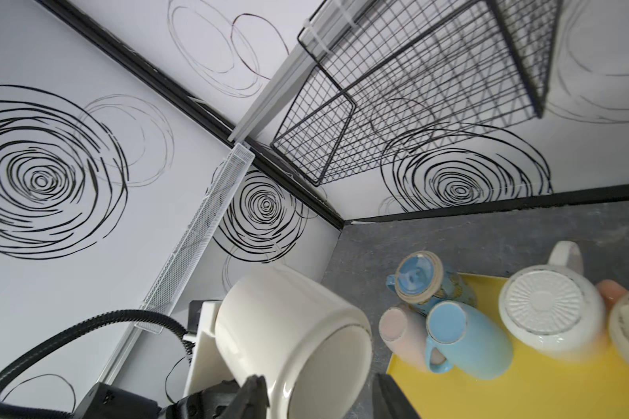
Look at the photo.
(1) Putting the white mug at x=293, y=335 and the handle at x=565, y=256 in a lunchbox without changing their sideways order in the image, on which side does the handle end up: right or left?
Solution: right
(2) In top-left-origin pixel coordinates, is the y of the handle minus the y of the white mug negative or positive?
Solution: negative
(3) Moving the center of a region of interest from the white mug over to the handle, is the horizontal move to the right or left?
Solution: right
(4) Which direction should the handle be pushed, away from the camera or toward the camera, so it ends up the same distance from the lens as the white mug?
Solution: toward the camera
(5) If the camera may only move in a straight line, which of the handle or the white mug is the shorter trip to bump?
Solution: the white mug
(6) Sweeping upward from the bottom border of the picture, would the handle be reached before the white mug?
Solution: no
